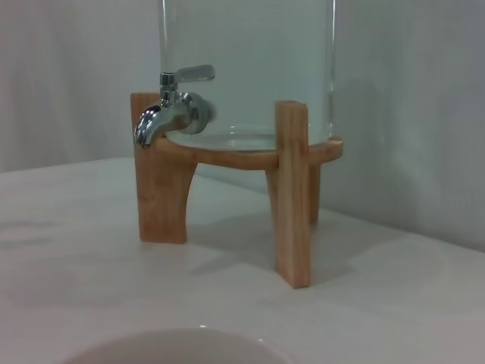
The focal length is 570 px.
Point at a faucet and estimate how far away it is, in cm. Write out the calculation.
Position in the image: (172, 107)
Edges: (167, 72), (179, 131)
Size in pixels = √((179 − 167)² + (131 − 72)²) = 60 px
Physical size ≈ 4.6 cm
Distance from the camera = focal length × physical size / size in pixels = 570 × 4.6 / 60 = 43.7 cm
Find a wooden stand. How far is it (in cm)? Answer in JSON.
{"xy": [291, 192], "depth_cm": 42.7}
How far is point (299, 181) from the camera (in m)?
0.42
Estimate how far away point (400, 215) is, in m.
0.59
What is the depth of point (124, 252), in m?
0.52
